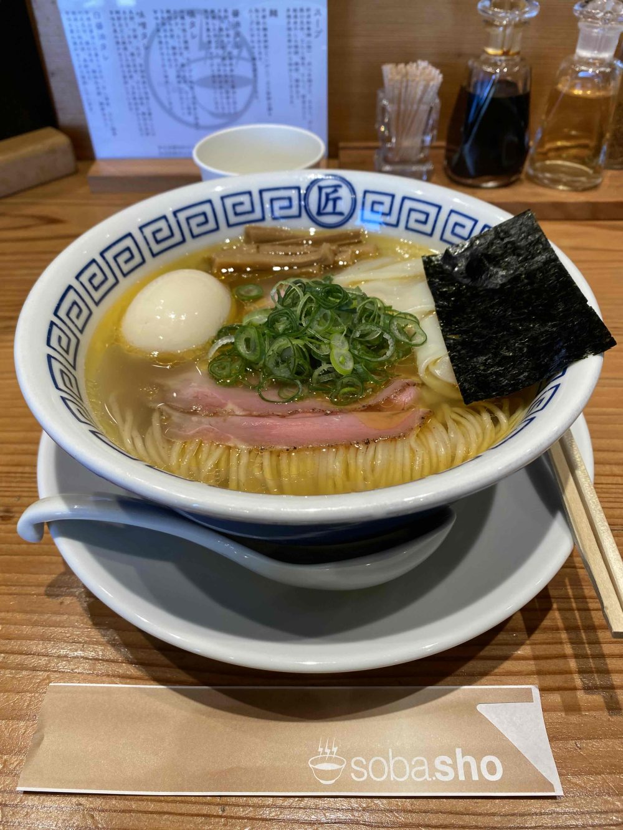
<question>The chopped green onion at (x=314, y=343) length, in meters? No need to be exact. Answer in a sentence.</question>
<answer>Measured along its longest side, the chopped green onion at (x=314, y=343) is about 0.09 metres.</answer>
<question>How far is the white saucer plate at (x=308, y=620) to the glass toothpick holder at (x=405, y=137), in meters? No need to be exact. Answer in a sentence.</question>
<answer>distance from the white saucer plate at (x=308, y=620) to the glass toothpick holder at (x=405, y=137) is roughly 0.34 metres</answer>
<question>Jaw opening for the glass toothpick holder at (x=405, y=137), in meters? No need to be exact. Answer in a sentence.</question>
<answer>In reality, the glass toothpick holder at (x=405, y=137) is 0.04 metres wide.</answer>
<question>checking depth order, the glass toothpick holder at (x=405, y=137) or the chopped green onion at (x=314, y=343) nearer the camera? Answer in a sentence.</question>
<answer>Comparing the glass toothpick holder at (x=405, y=137) and the chopped green onion at (x=314, y=343), the smaller distance from the camera belongs to the chopped green onion.</answer>
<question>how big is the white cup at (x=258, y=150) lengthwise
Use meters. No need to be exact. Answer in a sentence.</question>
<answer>Measured along its longest side, the white cup at (x=258, y=150) is about 0.08 metres.</answer>
